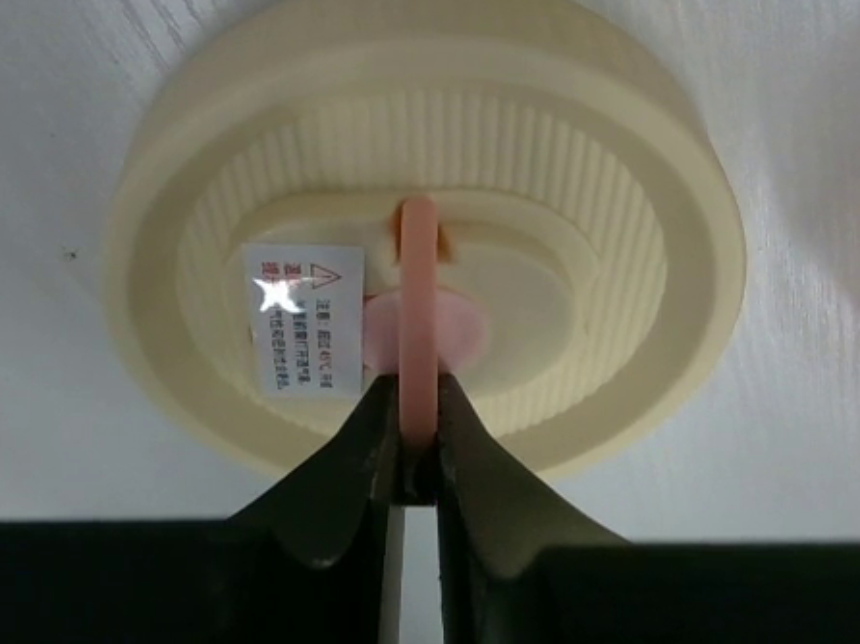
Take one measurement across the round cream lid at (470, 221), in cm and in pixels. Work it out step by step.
Actual size ≈ 10.6 cm
Edge pixels: (109, 219), (741, 224)
Apparent size = sqrt((741 - 109)^2 + (224 - 219)^2) = 632 px
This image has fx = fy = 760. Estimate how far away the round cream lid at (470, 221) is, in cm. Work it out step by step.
Distance = focal length * actual size / apparent size = 760 * 10.6 / 632 = 12.7 cm
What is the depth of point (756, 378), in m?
0.177
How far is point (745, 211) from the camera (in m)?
0.142
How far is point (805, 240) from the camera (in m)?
0.147
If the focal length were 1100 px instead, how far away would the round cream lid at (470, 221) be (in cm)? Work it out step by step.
Distance = focal length * actual size / apparent size = 1100 * 10.6 / 632 = 18.4 cm
